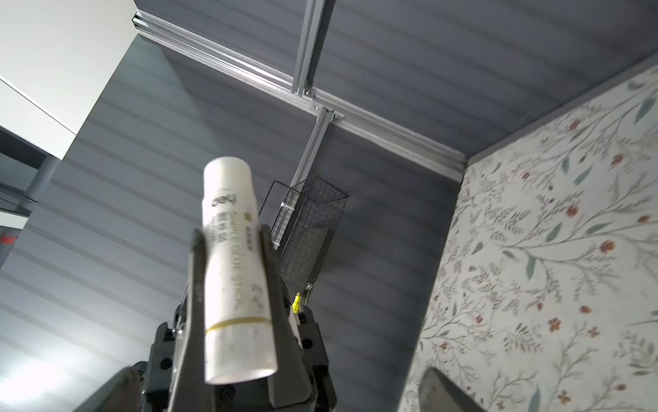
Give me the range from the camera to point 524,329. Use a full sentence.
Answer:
Relative to the camera, point 524,329 sits at a depth of 46.0 centimetres.
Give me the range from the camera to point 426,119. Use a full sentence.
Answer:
Relative to the camera, point 426,119 sits at a depth of 76.9 centimetres.
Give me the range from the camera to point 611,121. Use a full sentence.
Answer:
Relative to the camera, point 611,121 sits at a depth of 48.2 centimetres.
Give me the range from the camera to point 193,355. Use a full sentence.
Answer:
Relative to the camera, point 193,355 sits at a depth of 11.3 centimetres.
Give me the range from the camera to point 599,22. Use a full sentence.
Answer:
Relative to the camera, point 599,22 sits at a depth of 47.8 centimetres.
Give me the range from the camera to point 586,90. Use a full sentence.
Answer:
Relative to the camera, point 586,90 sits at a depth of 56.8 centimetres.
